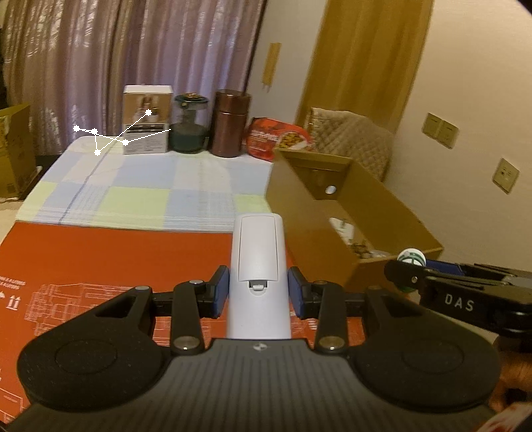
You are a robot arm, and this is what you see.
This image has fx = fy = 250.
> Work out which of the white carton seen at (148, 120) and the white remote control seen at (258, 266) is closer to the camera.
white remote control
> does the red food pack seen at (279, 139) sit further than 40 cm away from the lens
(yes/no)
Yes.
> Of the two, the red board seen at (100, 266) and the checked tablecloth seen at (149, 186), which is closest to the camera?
red board
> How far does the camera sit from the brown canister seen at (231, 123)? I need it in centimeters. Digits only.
67.8
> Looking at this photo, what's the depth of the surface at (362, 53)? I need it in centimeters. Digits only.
71.8
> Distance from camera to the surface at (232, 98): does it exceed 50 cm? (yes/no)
Yes.
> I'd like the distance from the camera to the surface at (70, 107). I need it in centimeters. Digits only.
116.6
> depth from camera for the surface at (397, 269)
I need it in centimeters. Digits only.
17.6
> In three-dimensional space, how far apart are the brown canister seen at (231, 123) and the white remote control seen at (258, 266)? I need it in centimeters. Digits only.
61.0
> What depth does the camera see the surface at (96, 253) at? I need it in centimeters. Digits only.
34.5
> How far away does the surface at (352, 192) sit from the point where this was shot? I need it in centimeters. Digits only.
59.1
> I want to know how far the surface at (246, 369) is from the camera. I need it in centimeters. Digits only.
5.1
